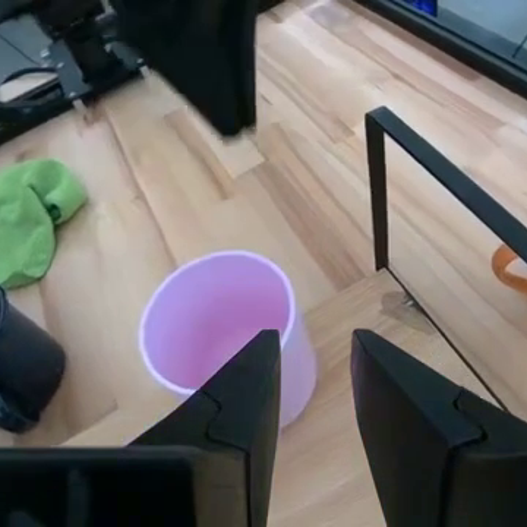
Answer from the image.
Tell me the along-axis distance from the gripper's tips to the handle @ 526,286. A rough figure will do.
20cm
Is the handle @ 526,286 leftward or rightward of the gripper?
right
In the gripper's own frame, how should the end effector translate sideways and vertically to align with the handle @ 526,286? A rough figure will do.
16cm right / 7cm down
